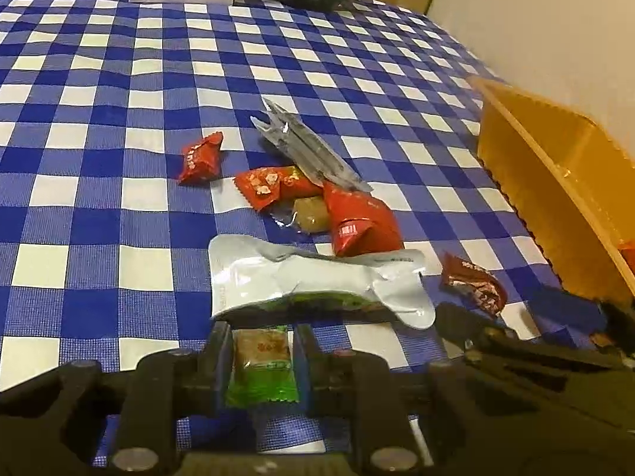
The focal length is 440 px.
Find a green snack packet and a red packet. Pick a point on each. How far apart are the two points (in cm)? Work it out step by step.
Green snack packet: at (261, 375), depth ≈ 13.4 cm
Red packet: at (363, 221), depth ≈ 22.7 cm
Gap in the image plane ≈ 7.2 cm
Depth gap = 22.7 - 13.4 = 9.3 cm
Straight-line distance = sqrt(gap in the image plane^2 + depth gap^2) = sqrt(7.2^2 + 9.3^2) = 11.8 cm
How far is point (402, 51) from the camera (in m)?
0.535
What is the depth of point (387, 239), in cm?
23.4
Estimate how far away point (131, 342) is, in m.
0.189
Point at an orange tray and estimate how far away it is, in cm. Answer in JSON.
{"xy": [580, 232], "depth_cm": 24.7}
